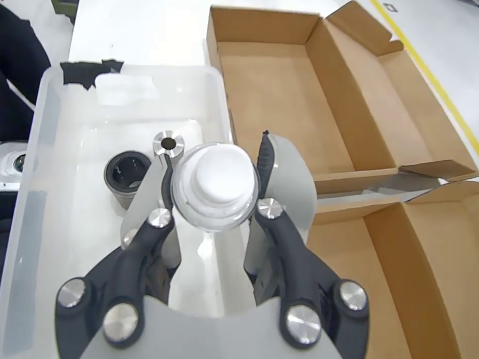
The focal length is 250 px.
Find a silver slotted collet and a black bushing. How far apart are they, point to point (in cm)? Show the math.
Silver slotted collet: pixel (167, 144), depth: about 29.6 cm
Black bushing: pixel (126, 172), depth: about 28.3 cm
Gap across the image: about 5.6 cm
Depth gap = 29.6 - 28.3 = 1.3 cm
Straight-line distance = sqrt(gap across the image^2 + depth gap^2) = sqrt(5.6^2 + 1.3^2) = 5.7 cm
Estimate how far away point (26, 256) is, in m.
0.200
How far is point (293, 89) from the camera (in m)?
0.433
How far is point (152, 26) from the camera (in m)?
0.457
